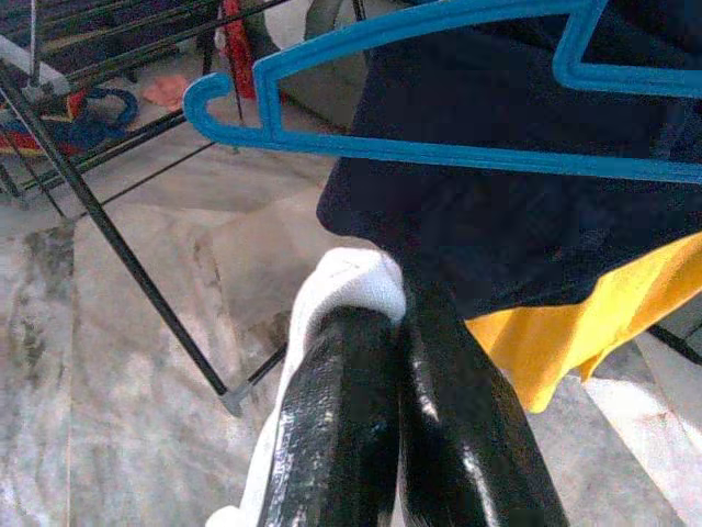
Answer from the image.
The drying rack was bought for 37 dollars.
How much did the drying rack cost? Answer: The drying rack cost 37 dollars.
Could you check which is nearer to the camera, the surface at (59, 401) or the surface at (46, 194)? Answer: surface at (59, 401)
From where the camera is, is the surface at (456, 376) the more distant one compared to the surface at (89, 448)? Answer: no
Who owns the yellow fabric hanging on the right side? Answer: The photo can't tell us who owns the yellow fabric.
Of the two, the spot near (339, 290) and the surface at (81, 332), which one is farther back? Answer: surface at (81, 332)
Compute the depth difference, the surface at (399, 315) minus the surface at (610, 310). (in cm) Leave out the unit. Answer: -39.8
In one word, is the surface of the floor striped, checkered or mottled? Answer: Mottled
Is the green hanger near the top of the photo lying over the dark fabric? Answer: The hanger over the dark fabric is blue, not green.
